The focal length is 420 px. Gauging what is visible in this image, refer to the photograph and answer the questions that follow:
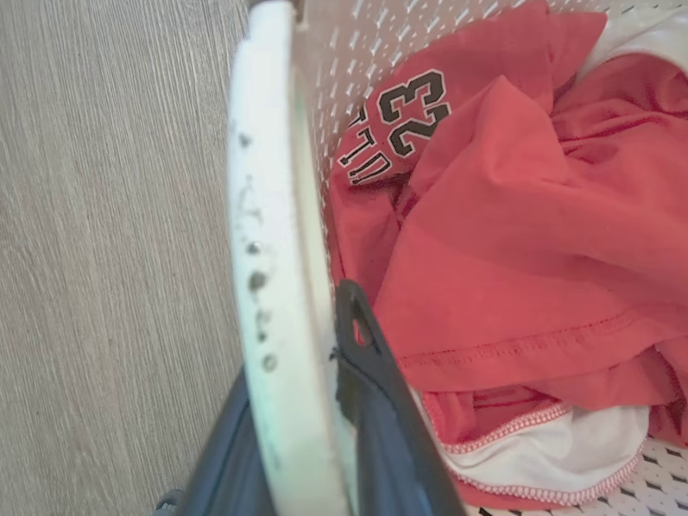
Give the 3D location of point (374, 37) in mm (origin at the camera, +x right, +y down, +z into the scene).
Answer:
(11, -83, 155)

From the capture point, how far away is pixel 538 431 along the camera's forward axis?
175 millimetres

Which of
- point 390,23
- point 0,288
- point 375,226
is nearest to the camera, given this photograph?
point 390,23

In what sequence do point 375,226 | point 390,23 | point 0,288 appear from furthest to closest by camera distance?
point 0,288
point 375,226
point 390,23

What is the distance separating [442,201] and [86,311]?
33.3 cm

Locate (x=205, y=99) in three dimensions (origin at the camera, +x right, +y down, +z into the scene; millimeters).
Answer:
(-124, -141, 364)

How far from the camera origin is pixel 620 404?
180 mm

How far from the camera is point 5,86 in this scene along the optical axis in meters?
0.34

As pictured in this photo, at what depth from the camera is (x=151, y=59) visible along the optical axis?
1.169 ft

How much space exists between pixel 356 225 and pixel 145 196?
253 millimetres

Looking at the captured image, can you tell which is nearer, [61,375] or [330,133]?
[330,133]

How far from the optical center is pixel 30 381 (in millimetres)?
352

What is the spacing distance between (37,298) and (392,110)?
345 millimetres

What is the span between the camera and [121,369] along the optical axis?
360mm

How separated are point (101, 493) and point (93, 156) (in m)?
0.29

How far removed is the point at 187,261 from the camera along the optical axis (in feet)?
1.19

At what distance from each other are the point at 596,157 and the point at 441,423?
12.8cm

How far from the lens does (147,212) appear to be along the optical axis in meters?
0.36

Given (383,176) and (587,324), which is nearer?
(587,324)

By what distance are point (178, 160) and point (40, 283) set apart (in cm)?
15.8

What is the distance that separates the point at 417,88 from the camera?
17.6 centimetres

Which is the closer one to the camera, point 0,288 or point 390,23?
point 390,23

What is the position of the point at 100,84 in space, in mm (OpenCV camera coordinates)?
(-213, -151, 351)
